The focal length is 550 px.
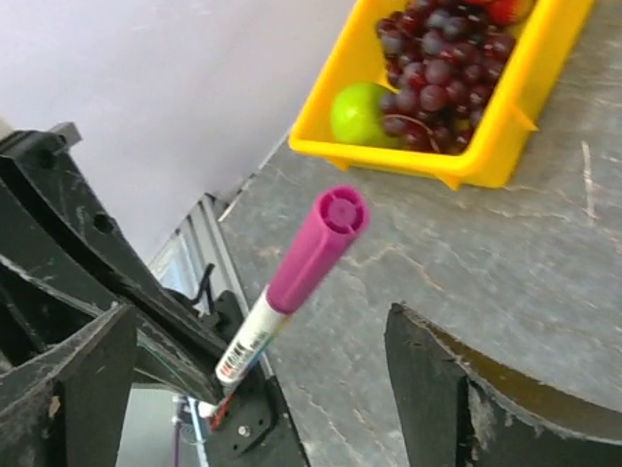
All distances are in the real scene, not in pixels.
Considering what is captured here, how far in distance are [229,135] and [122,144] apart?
15.0cm

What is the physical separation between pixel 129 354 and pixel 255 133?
26.87 inches

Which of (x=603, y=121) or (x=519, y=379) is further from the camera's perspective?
(x=603, y=121)

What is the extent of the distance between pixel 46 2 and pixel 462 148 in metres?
0.49

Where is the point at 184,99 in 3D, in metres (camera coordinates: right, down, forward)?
(-0.170, -0.179, 0.725)

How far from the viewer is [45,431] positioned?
79 millimetres

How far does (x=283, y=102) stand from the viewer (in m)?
0.78

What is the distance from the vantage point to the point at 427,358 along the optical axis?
11.4 cm

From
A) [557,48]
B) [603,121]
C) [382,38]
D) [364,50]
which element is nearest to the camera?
[603,121]

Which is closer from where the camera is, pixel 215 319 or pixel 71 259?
pixel 71 259

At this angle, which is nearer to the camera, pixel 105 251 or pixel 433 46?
pixel 105 251

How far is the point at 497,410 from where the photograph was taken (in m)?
0.08

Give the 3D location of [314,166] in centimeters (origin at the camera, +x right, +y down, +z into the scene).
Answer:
(0.3, -7.8, 64.5)

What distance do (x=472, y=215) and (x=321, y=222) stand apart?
36.4 cm

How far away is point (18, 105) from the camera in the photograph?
654mm

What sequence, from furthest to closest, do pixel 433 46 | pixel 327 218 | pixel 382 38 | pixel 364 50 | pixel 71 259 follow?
pixel 364 50 → pixel 382 38 → pixel 433 46 → pixel 71 259 → pixel 327 218

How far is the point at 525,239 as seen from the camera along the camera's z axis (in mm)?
413

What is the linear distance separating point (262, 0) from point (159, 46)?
14.2 cm

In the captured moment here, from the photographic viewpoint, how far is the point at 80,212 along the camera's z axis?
20.6 cm

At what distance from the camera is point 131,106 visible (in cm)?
70.6

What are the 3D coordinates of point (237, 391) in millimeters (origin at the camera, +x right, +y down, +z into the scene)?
(-76, 162, 552)

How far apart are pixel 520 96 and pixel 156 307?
0.33m

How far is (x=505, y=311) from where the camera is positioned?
15.68 inches
